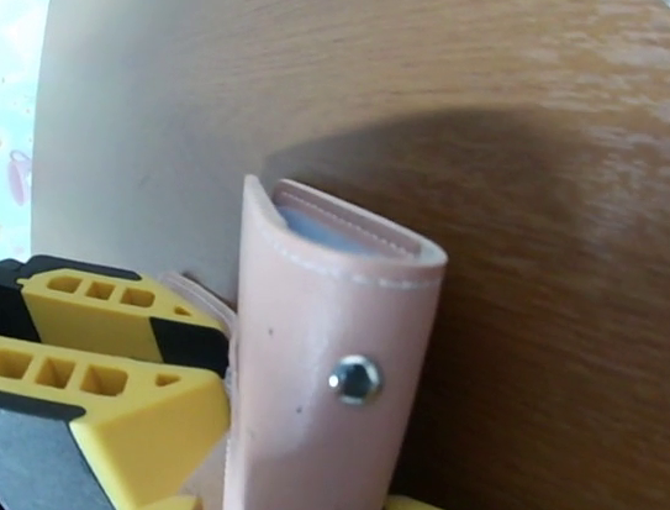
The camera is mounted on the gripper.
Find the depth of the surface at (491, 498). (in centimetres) 8.5
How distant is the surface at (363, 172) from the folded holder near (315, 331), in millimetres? 48
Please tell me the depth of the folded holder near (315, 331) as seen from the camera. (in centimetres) 6.9
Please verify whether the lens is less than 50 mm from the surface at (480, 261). No.
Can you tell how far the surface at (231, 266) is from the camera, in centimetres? 15.1
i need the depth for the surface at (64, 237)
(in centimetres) 34.5
